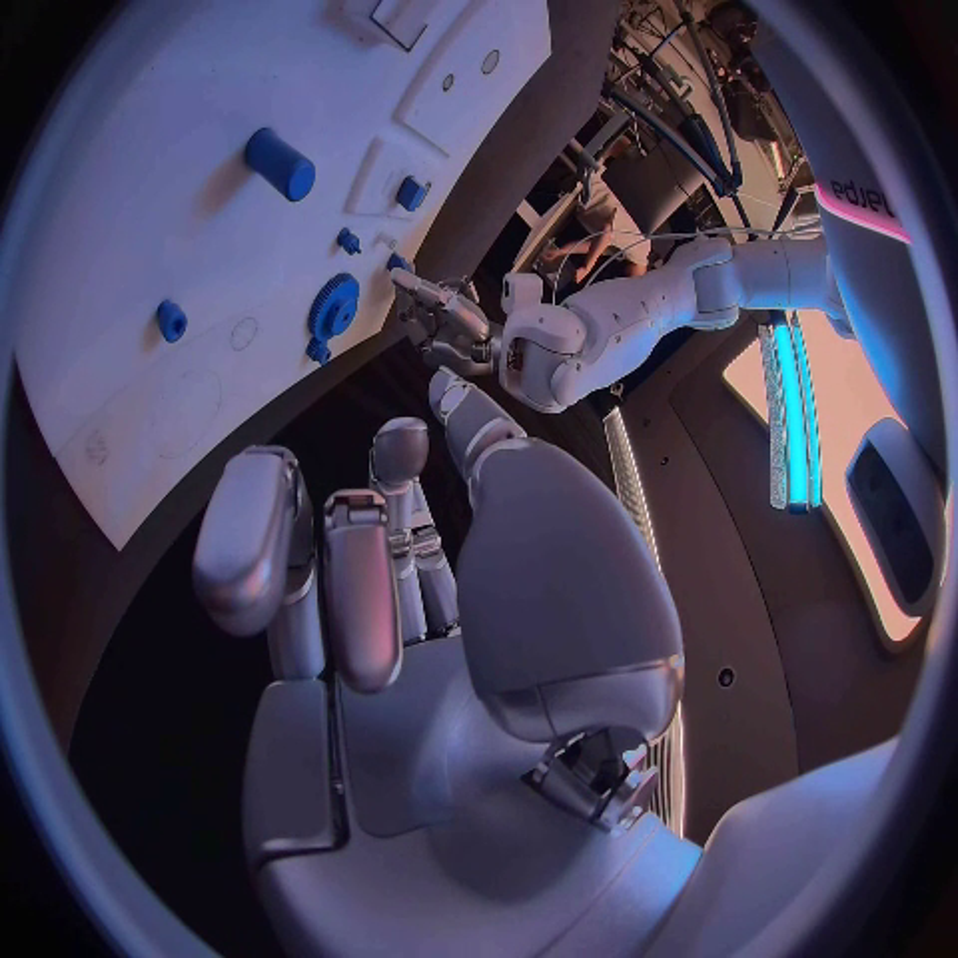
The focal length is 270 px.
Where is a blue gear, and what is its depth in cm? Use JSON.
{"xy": [334, 308], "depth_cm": 21.4}
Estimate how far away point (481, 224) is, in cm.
44.1
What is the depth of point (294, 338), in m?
0.207
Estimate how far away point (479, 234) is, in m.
0.475
